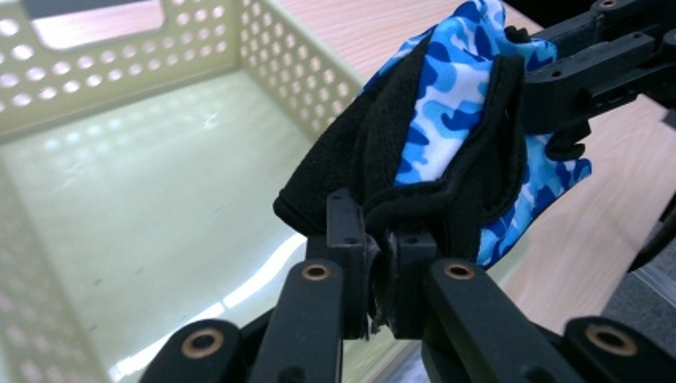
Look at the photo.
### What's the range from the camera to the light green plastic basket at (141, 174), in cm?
24.5

